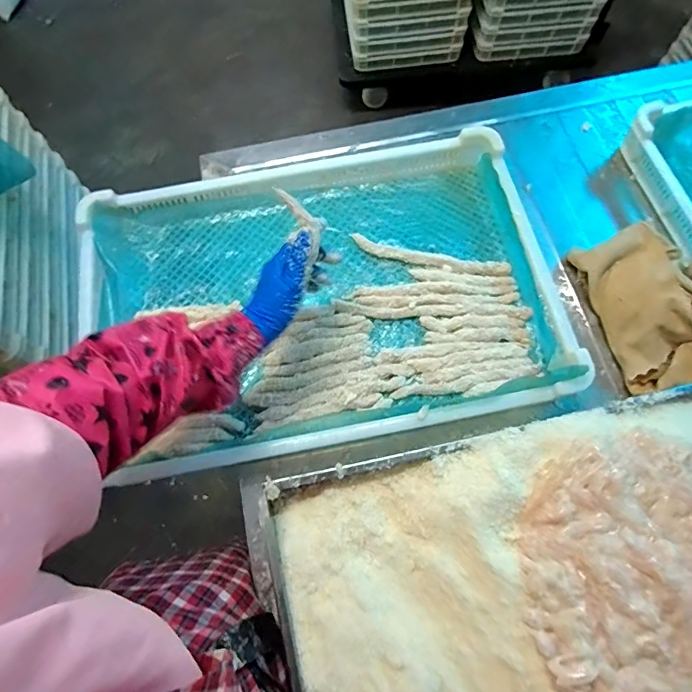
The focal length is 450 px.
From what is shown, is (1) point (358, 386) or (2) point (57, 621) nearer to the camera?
(2) point (57, 621)

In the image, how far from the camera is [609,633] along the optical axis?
378 mm

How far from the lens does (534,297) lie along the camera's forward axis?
58.1cm

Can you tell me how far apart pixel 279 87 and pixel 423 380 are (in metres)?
1.840

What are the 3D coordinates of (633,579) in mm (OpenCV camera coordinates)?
(249, 202, 390)

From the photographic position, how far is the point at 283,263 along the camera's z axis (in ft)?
1.478

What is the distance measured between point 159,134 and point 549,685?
2.229 meters

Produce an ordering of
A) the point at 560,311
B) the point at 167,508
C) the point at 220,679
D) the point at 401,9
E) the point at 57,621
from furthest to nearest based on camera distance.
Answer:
the point at 401,9, the point at 167,508, the point at 560,311, the point at 220,679, the point at 57,621

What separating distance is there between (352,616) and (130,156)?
2077 mm

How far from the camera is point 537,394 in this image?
510 millimetres

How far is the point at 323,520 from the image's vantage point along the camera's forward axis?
462mm

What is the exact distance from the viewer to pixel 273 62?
6.523 ft

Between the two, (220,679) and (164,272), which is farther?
(164,272)

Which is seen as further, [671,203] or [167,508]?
[167,508]

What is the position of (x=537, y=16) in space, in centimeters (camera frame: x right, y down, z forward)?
(66.3, -114.4, 156.3)

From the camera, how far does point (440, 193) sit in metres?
0.663

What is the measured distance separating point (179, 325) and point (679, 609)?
0.487m

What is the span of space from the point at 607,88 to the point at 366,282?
54.8 centimetres

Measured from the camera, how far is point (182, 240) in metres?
0.650

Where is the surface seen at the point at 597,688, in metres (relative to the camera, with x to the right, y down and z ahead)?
(0.208, 0.283, 0.372)

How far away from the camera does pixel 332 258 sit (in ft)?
1.669

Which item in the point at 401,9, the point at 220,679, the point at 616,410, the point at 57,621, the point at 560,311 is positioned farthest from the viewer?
the point at 401,9

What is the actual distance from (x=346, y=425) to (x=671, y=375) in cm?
39.0
